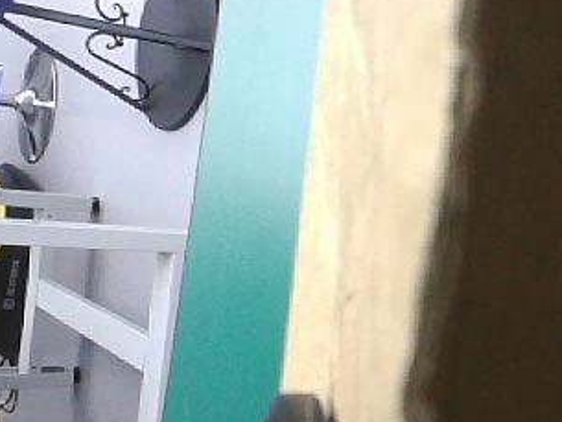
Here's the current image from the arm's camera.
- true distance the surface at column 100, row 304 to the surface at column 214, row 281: 2.45 m
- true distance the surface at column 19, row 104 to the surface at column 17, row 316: 0.99 m
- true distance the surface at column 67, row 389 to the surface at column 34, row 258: 0.47 m
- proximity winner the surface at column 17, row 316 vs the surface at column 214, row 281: the surface at column 214, row 281
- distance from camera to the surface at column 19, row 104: 3.97 m
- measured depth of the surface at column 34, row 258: 3.22 m
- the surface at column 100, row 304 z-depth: 2.94 m
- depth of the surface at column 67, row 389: 3.24 m
